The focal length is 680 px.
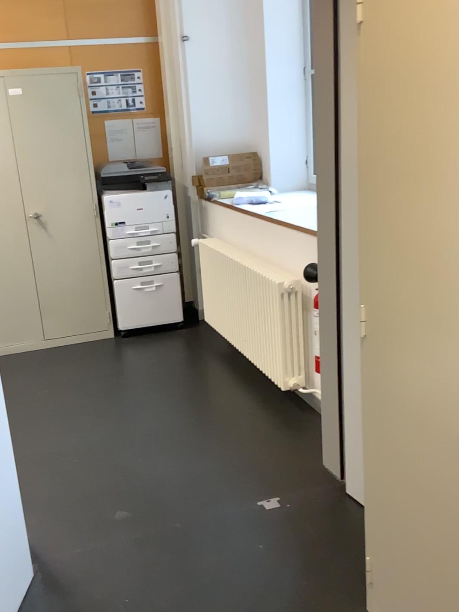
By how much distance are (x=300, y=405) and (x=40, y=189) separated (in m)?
2.35

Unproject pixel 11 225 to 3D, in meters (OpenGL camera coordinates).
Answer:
(-1.49, 0.55, -4.63)

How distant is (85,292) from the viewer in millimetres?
4926

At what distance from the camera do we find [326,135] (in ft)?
8.27

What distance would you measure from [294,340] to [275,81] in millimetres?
2217

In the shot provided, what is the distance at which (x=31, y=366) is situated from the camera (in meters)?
4.49

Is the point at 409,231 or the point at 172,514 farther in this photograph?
the point at 172,514

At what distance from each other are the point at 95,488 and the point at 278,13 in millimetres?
3448

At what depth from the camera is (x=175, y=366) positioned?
4.33m

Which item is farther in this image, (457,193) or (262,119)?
(262,119)

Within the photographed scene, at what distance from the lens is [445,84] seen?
1.38m

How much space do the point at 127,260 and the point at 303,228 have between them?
5.19 feet

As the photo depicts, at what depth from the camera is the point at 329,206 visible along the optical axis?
103 inches

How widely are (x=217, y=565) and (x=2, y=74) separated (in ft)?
11.5

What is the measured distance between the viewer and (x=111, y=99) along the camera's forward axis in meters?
4.75

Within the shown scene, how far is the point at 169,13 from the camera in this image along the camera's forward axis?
4.82 meters

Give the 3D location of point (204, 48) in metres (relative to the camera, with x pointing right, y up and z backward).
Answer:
(-0.18, 1.82, -4.85)

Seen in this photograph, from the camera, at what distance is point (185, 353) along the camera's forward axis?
14.9 ft

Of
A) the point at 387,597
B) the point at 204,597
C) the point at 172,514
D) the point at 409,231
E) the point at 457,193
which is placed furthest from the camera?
the point at 172,514

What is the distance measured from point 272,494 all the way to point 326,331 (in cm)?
71

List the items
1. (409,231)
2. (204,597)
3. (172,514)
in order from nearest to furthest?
(409,231)
(204,597)
(172,514)

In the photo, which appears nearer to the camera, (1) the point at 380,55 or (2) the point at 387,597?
(1) the point at 380,55

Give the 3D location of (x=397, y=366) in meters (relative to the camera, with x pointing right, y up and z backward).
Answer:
(0.43, -0.15, -1.74)
